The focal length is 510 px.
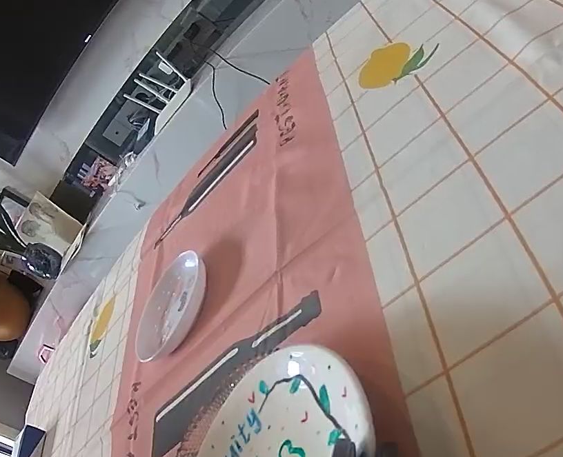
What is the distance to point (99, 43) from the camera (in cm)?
165.0

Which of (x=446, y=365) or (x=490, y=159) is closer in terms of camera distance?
(x=446, y=365)

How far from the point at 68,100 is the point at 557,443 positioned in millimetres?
1936

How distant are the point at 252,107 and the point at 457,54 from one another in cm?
29.6

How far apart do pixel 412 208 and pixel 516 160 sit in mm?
58

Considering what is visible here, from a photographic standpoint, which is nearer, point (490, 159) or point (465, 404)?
point (465, 404)

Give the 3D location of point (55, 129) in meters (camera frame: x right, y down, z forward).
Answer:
(-0.866, -0.408, 1.831)

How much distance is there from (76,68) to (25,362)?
54.87 inches

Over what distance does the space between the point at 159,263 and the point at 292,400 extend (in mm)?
359

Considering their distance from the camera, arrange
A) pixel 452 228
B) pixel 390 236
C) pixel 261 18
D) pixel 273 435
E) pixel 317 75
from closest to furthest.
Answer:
pixel 273 435, pixel 452 228, pixel 390 236, pixel 317 75, pixel 261 18

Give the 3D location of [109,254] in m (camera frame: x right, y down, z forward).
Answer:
(-0.653, 0.075, 1.890)

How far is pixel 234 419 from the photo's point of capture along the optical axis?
20.3cm

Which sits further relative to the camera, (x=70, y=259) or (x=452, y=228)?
(x=70, y=259)

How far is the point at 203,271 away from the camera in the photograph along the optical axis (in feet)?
1.256

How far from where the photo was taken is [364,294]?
23.9 cm

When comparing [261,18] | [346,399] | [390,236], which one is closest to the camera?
[346,399]

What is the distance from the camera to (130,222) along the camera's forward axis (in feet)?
5.946

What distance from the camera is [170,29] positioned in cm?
163.9

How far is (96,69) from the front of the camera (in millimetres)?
1706

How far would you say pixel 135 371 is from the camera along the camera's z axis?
42.5cm

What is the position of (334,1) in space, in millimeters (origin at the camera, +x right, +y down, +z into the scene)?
(124, -651, 1371)

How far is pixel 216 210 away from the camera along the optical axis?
46.2cm

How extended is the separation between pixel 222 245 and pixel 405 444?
0.852ft
